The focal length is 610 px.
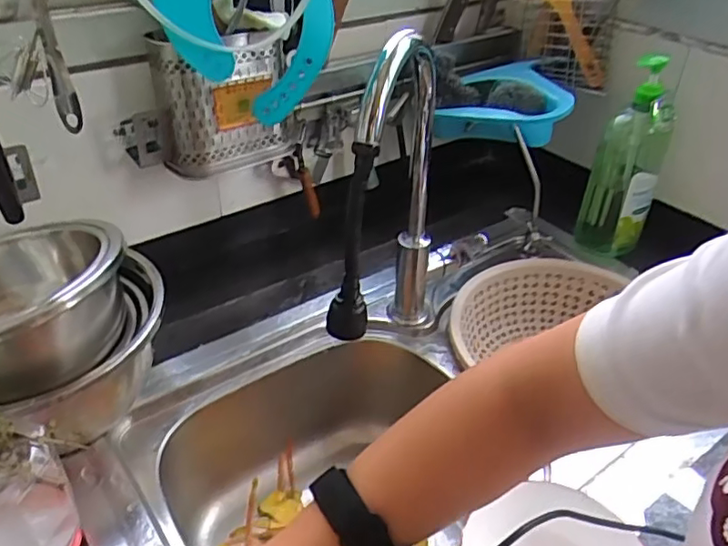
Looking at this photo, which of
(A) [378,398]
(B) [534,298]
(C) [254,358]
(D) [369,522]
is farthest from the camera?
(B) [534,298]

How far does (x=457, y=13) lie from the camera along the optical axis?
98.9cm

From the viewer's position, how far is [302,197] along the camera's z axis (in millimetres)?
997

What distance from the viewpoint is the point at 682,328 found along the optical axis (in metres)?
0.288

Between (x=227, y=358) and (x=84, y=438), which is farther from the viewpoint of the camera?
(x=227, y=358)

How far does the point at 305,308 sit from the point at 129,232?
0.272 m

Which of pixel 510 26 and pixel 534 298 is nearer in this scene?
pixel 534 298

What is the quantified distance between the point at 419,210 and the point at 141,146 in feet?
1.174

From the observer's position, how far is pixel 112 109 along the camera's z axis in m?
0.755

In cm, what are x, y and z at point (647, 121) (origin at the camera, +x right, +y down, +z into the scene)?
(41.8, -22.4, 90.0)

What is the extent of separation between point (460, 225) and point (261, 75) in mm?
469

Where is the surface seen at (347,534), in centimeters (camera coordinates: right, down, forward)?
(-1.0, 14.8, 34.5)

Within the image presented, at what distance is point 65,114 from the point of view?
595 millimetres

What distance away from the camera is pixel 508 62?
108.2 cm

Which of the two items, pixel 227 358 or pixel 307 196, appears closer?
pixel 227 358

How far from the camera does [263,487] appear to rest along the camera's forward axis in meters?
0.827

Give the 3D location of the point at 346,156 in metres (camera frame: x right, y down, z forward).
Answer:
(-0.029, -0.188, 0.982)

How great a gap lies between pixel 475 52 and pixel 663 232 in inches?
17.34

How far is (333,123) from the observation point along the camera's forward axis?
36.53 inches

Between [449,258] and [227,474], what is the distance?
1.403 ft

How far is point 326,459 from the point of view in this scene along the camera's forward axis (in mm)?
857

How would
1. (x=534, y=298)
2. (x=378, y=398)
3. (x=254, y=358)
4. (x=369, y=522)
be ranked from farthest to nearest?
(x=534, y=298) > (x=378, y=398) > (x=254, y=358) > (x=369, y=522)

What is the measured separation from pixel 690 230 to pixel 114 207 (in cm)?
90.1
